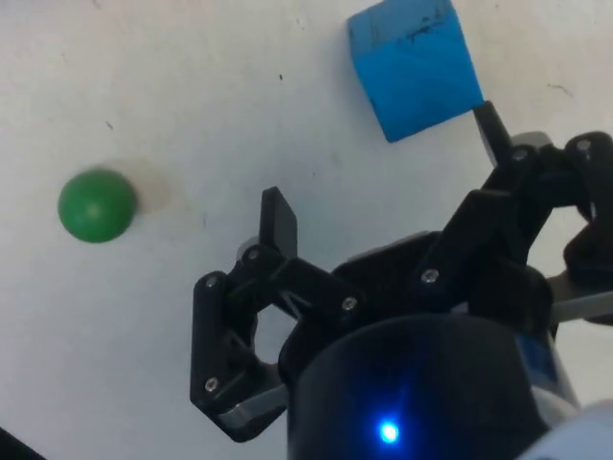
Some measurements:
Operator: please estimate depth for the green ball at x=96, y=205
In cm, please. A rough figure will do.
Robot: It's about 34 centimetres away.
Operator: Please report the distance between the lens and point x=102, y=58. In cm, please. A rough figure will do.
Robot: Approximately 32 centimetres.
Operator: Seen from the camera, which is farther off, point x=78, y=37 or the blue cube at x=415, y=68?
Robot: Point x=78, y=37, it's more distant.
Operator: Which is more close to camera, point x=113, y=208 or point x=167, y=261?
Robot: Going with point x=113, y=208.
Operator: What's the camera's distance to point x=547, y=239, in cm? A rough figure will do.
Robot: I'd say 39 centimetres.
